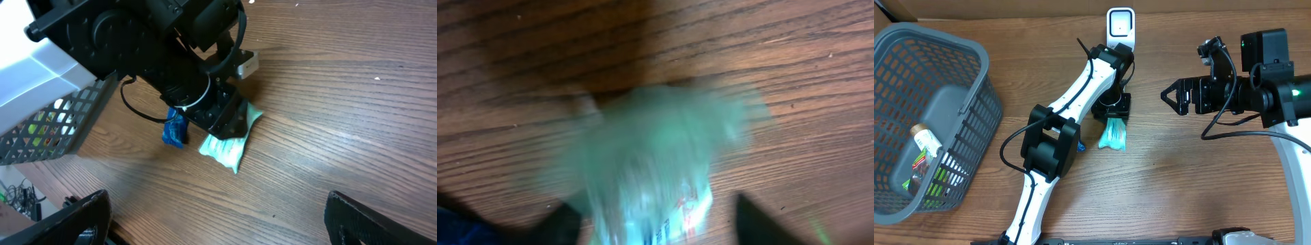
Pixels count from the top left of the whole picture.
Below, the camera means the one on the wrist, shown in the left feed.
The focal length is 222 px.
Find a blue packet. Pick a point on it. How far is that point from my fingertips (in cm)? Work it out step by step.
Where the fingertips would meet: pixel (215, 202), depth ≈ 9.5 cm
Blue packet: pixel (174, 129), depth ≈ 43.8 cm
Forward = object depth - fingertip depth = 43.8 - 9.5 = 34.3 cm
Right of the fingertips ≈ -8.3 cm
Down from the fingertips ≈ -1.9 cm
Distance = √(forward² + right² + down²) = √(34.3² + (-8.3)² + (-1.9)²) = 35.3 cm
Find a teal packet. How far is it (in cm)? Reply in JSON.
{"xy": [229, 146], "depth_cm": 39.0}
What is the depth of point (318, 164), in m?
0.343
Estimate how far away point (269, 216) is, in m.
0.364
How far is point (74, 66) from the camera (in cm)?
15.6
